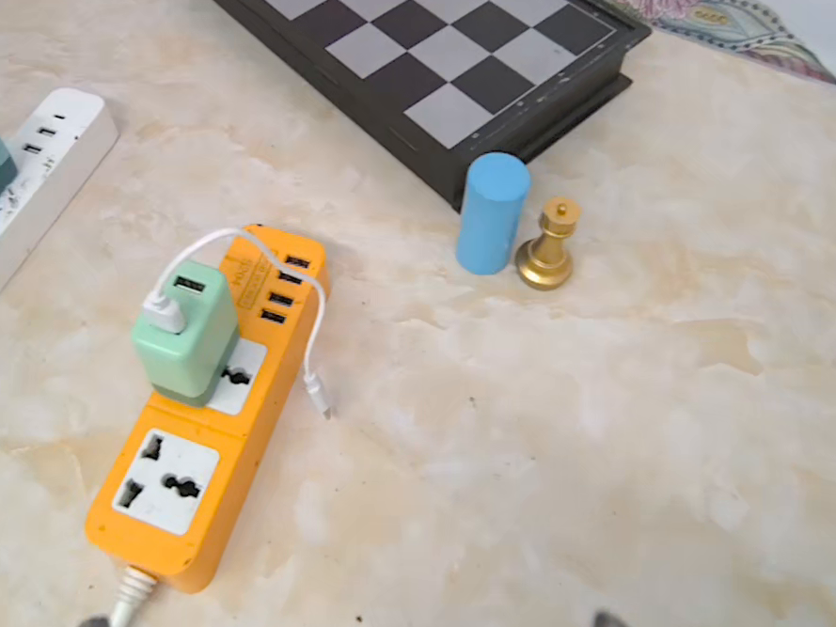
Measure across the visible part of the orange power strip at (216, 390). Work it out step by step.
True span: about 16.0 cm
Opposite edges: (139, 569), (286, 233)
Span in the image = sqrt((286 - 139)^2 + (569 - 233)^2) = 367 px
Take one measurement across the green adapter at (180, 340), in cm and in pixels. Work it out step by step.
True span: about 5.3 cm
Opposite edges: (157, 391), (215, 268)
Span in the image = sqrt((215 - 157)^2 + (391 - 268)^2) = 136 px
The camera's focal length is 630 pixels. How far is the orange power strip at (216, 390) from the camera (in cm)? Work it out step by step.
Distance from the camera = focal length * true span / span in the image = 630 * 16.0 / 367 = 27.5 cm
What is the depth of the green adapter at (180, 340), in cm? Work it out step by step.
Distance from the camera = focal length * true span / span in the image = 630 * 5.3 / 136 = 24.6 cm
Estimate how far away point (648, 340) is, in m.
0.321
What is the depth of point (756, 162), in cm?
38.1
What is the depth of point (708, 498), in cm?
27.9
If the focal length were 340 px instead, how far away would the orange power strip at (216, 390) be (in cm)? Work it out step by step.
Distance from the camera = focal length * true span / span in the image = 340 * 16.0 / 367 = 14.8 cm
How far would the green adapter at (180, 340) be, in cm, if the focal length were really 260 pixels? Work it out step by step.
Distance from the camera = focal length * true span / span in the image = 260 * 5.3 / 136 = 10.1 cm
